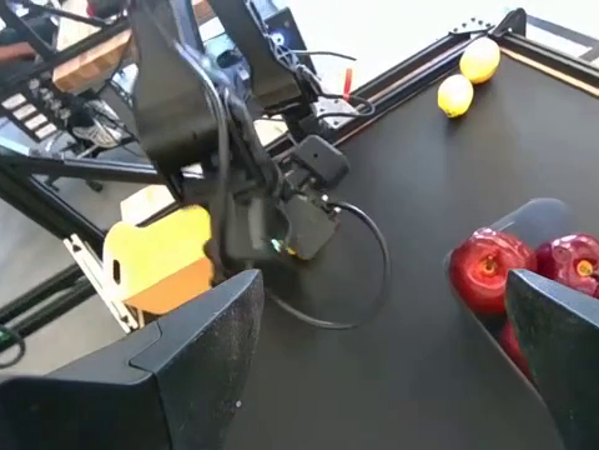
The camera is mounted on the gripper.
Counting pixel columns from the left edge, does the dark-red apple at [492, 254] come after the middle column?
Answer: Yes.
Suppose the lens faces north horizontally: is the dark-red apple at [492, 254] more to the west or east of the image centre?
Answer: East.
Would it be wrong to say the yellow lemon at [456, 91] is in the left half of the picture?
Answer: Yes.
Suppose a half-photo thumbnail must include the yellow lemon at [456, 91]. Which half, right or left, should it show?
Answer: Right.
